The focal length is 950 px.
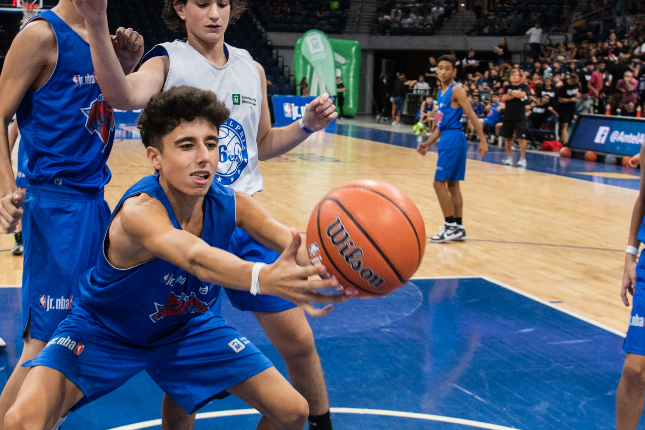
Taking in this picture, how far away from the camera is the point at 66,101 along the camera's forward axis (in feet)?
11.2

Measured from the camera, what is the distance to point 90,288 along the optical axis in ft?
9.46

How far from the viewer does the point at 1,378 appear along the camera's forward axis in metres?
4.74

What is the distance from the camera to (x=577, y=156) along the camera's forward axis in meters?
18.2

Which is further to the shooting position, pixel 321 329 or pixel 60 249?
pixel 321 329

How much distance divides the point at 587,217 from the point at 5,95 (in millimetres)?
8472

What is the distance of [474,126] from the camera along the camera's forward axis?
9432 mm

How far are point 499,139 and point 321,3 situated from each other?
1496cm

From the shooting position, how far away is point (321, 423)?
3.63m

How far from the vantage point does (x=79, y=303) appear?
9.78ft

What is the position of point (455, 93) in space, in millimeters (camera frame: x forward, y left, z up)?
(8965, -1241, 1133)

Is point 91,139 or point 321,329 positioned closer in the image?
point 91,139

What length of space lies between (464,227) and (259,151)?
633cm

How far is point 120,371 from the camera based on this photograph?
285 cm

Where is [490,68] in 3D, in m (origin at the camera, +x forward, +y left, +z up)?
(27.26, -4.74, 4.13)

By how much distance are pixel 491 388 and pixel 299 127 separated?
2036 mm

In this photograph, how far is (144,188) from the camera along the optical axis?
8.96 feet

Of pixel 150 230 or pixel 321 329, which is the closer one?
pixel 150 230

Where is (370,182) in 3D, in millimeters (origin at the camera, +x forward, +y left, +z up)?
(2463, -122, 82)

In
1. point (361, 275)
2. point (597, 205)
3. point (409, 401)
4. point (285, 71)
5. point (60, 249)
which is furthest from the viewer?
point (285, 71)

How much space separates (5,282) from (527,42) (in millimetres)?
24011

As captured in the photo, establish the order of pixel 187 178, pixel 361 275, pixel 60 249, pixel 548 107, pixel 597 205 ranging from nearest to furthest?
pixel 361 275, pixel 187 178, pixel 60 249, pixel 597 205, pixel 548 107

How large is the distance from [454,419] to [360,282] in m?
2.31
